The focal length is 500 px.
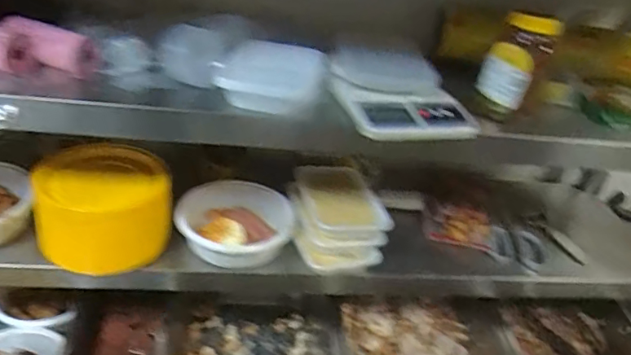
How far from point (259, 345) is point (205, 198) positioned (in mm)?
301

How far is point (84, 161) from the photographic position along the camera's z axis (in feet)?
2.455

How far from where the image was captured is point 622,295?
87.1 cm

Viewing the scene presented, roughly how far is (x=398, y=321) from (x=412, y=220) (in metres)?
0.184

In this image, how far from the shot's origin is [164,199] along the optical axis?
0.696 m

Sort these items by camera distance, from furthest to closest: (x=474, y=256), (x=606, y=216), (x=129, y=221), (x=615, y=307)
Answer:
(x=606, y=216) > (x=615, y=307) > (x=474, y=256) > (x=129, y=221)

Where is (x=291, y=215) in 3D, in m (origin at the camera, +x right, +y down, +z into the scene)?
(-0.037, 0.059, 0.778)

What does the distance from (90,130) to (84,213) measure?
0.362 ft

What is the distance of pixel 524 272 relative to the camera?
32.10 inches

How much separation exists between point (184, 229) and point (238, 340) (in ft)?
0.972

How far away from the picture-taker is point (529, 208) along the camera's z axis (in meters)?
1.102

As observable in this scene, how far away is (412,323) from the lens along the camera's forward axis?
0.901 meters

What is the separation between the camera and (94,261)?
0.667 meters

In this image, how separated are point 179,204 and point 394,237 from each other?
36.3 centimetres

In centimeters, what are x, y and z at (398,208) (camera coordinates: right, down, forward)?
(15.0, 5.5, 91.1)

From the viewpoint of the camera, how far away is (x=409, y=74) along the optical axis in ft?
2.161

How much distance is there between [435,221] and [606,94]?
0.331m

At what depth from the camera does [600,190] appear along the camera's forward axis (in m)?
1.107

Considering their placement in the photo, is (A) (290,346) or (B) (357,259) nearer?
(B) (357,259)

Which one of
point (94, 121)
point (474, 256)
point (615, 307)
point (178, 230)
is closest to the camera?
point (94, 121)

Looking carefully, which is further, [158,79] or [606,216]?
[606,216]

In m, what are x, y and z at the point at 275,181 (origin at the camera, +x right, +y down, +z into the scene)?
(-0.069, 0.006, 0.872)

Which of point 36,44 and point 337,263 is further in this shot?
point 337,263
